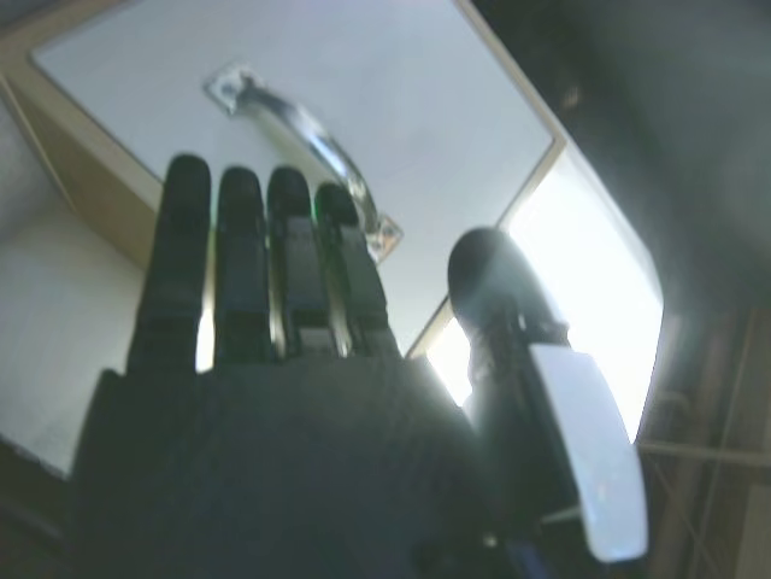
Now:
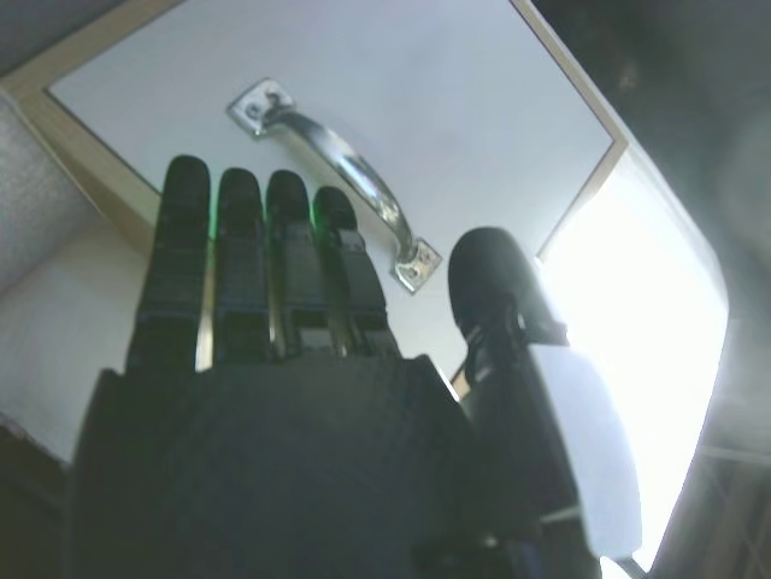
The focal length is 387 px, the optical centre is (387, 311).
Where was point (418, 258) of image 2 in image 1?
[382, 232]
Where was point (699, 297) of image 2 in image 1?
[636, 294]
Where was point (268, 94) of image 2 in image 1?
[242, 77]
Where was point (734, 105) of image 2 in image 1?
[661, 122]
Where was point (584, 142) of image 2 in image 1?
[528, 140]
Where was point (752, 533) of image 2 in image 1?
[695, 524]
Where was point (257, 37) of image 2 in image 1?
[233, 26]
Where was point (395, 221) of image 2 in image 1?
[362, 197]
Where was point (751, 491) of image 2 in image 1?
[692, 484]
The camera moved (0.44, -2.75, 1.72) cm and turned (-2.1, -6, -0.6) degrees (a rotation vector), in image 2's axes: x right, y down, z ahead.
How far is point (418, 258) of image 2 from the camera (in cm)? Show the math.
In image 1: (382, 232)
Lens distortion: small
Without the rotation = (382, 232) rotated by (2.1, 6, 0.6) degrees = (424, 217)
Parallax in y = 217 - 258 = -41 px
Pixels from centre = 217 - 311 = -94 px
Depth = (focal length * move down - pixels from centre * move ahead) / parallax = (387 * (-2.75) - (-94) * 1.72) / (-41) = (-1064.25 - (-161.68)) / (-41) = -902.57 / (-41) = 22.0 cm
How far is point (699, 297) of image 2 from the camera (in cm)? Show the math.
In image 1: (636, 294)
Lens distortion: too large to triangulate
Depth by eye: about 64.1 cm
